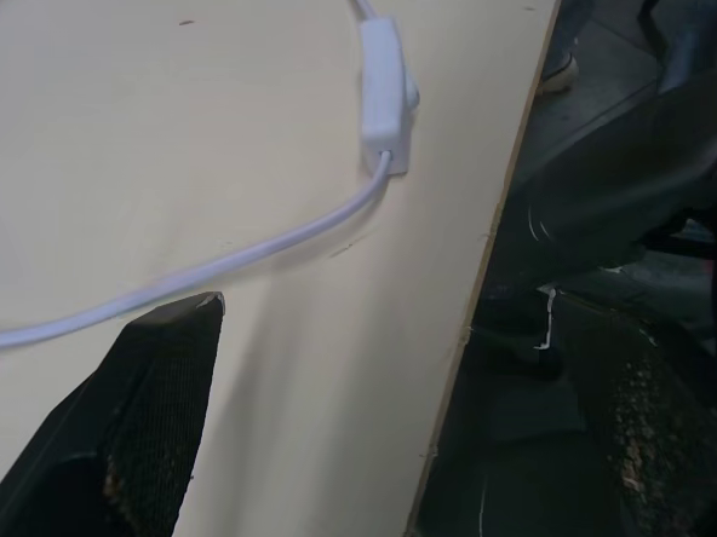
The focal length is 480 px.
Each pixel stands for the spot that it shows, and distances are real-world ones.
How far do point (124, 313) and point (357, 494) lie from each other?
9.7 centimetres

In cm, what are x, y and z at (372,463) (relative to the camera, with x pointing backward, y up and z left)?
(-12.9, -5.3, -0.4)

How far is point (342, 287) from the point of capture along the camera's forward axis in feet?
0.503

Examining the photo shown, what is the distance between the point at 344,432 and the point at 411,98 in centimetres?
11.3

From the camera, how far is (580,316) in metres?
0.091

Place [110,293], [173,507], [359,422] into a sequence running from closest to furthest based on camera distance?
1. [173,507]
2. [359,422]
3. [110,293]

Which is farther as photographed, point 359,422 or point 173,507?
point 359,422

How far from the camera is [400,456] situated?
130 mm

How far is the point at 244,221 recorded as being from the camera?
170 mm

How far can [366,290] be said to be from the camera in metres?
0.152

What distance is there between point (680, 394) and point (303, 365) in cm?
10.0

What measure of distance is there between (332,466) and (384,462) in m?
0.014

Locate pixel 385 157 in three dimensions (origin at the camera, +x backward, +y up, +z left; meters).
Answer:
(-0.155, 0.036, -0.009)

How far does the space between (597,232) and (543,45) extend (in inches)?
7.90

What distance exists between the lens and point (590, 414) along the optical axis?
85mm

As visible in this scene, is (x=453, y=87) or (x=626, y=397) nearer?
(x=626, y=397)

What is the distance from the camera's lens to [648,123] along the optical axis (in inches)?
12.44

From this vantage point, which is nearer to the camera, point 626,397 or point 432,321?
point 626,397

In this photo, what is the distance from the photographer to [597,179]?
0.333 m

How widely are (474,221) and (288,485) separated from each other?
0.098 m

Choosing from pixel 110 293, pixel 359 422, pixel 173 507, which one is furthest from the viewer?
pixel 110 293

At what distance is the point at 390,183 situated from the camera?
169mm

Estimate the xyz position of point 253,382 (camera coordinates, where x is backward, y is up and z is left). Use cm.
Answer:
(-14.3, -3.4, 3.2)
